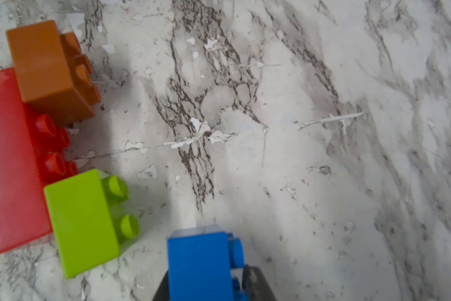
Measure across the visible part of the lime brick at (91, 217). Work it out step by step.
True span ~ 3.1 cm
Edges: (79, 174), (105, 262)
Span in pixels = sqrt((105 - 79)**2 + (262 - 174)**2) = 92 px
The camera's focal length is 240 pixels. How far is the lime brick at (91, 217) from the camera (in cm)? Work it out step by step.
Depth = focal length * true span / span in pixels = 240 * 3.1 / 92 = 8.1 cm
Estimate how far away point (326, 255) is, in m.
0.13
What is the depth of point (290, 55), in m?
0.16
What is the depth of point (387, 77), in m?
0.16
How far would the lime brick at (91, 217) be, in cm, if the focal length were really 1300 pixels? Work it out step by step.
Depth = focal length * true span / span in pixels = 1300 * 3.1 / 92 = 43.8 cm
